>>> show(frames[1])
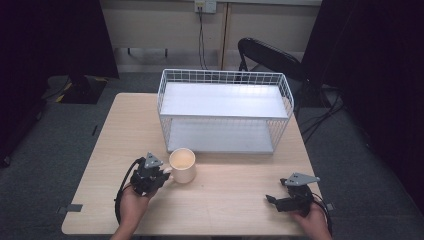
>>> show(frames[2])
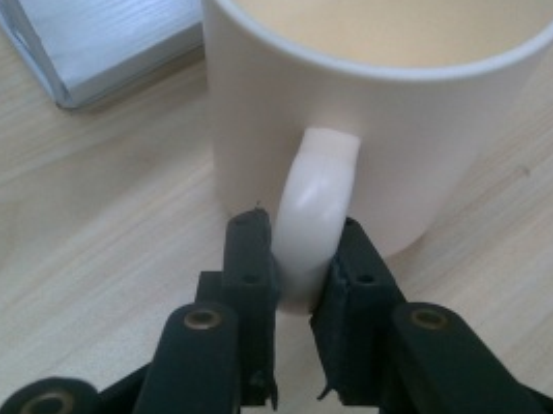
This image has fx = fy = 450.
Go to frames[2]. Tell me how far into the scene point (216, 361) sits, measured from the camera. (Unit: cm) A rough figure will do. around 6 centimetres
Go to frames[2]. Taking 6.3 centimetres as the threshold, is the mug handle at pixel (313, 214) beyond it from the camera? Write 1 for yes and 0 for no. 1
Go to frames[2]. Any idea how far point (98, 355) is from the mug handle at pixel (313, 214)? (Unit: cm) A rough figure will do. around 10 centimetres
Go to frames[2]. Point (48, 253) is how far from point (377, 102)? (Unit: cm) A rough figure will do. around 13 centimetres
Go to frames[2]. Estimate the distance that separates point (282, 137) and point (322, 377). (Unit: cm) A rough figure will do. around 9 centimetres
